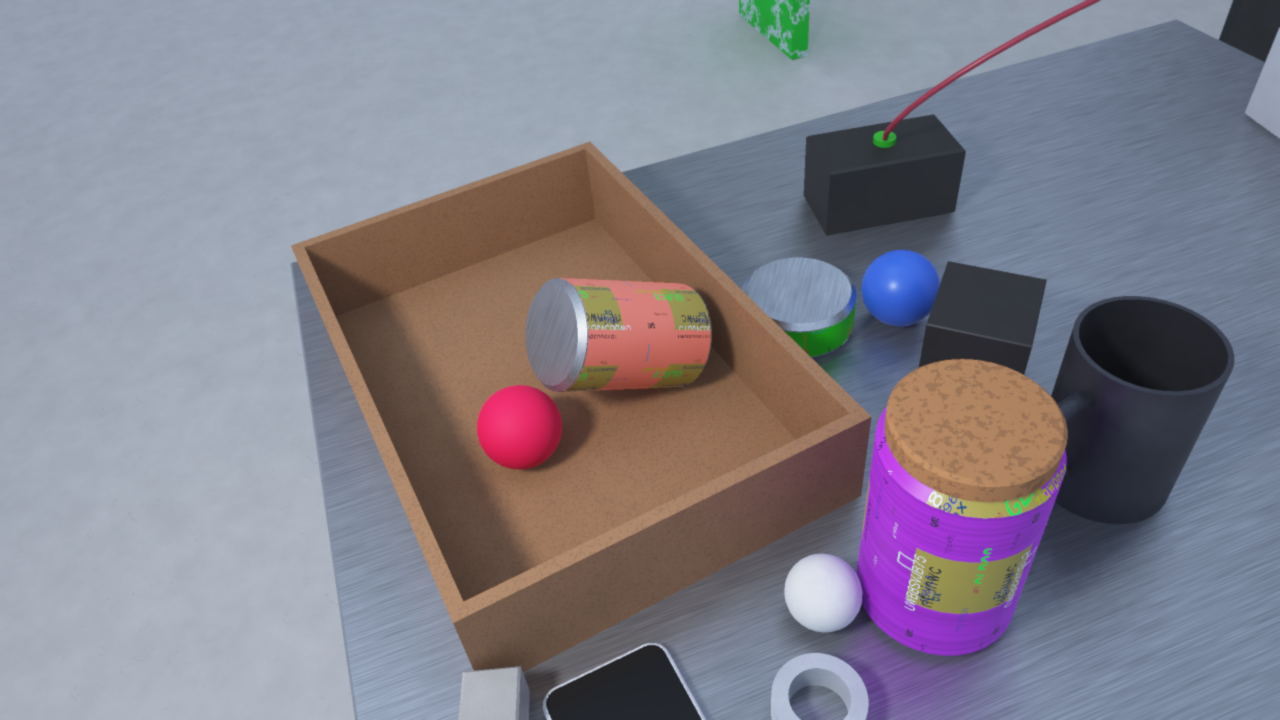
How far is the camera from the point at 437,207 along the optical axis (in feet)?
2.44

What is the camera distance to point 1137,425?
49.6cm

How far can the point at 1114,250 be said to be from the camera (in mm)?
738

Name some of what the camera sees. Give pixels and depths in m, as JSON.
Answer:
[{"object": "ball", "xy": [900, 287], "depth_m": 0.656}, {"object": "box", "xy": [983, 317], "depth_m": 0.587}]

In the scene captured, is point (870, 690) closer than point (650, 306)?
Yes

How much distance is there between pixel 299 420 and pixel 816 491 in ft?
3.97

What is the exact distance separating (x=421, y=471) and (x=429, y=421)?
0.05 meters

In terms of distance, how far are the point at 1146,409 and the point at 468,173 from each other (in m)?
1.78

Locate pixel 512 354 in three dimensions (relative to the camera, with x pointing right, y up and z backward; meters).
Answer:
(-0.098, 0.004, -0.706)

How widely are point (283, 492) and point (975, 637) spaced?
1209 mm

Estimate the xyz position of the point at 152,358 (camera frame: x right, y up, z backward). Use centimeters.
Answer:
(-90.8, 0.3, -170.4)

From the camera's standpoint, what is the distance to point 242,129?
2326mm

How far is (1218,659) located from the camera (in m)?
0.49

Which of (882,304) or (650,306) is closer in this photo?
(650,306)

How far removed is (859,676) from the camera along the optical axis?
47.8 centimetres

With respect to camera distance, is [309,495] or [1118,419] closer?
[1118,419]

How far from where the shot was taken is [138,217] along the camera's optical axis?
6.774 ft

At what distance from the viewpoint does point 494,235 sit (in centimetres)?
78.6
